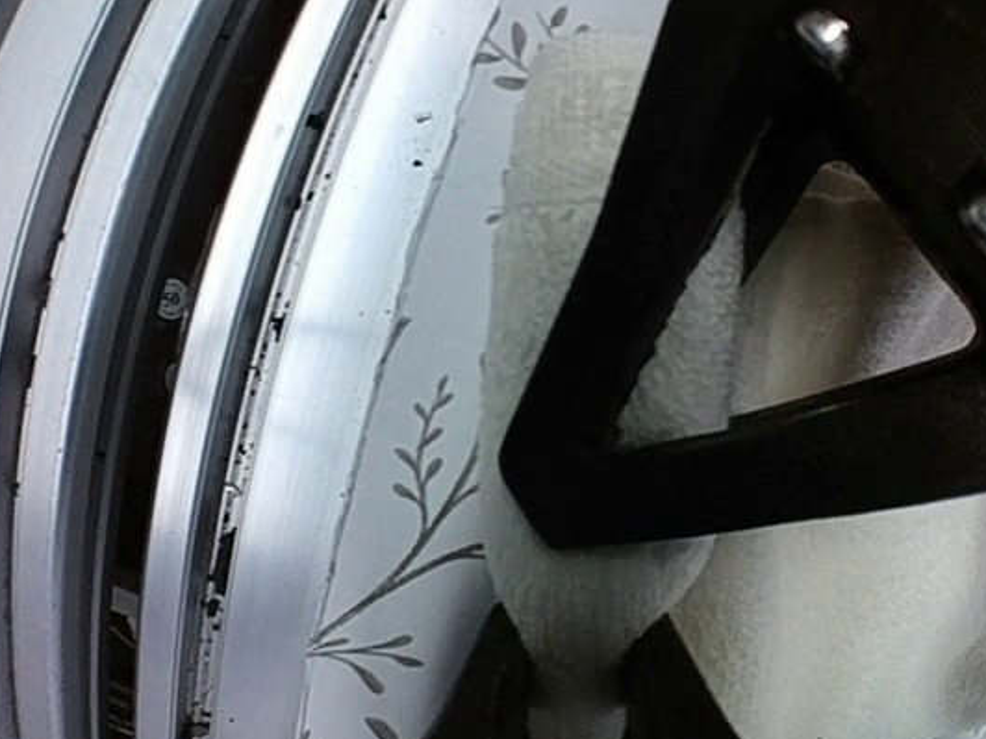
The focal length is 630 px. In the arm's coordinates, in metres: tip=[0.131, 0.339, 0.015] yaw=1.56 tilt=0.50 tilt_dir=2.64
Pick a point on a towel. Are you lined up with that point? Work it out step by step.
Towel: pixel (872, 632)
Spot straight below the gripper: (577, 625)
Gap right in the picture ≈ 0.064 m
Gap up in the picture ≈ -0.019 m
Picture right, in the arm's axes = (cos(yaw), sin(yaw)) = (cos(1.56), sin(1.56)) = (0.011, 1.000)
Picture up, in the arm's axes = (-sin(yaw), cos(yaw)) = (-1.000, 0.011)
Move = gap right * picture right + gap up * picture up = 0.064 * (0.011, 1.000) + (-0.019) * (-1.000, 0.011) = (0.020, 0.064) m
Target = tip + move = (0.131, 0.339) + (0.020, 0.064) = (0.151, 0.403) m
Length of the move = sqrt(0.020^2 + 0.064^2) = 0.067 m
Lined up (within 0.02 m)? 0.067 >= 0.02, so no
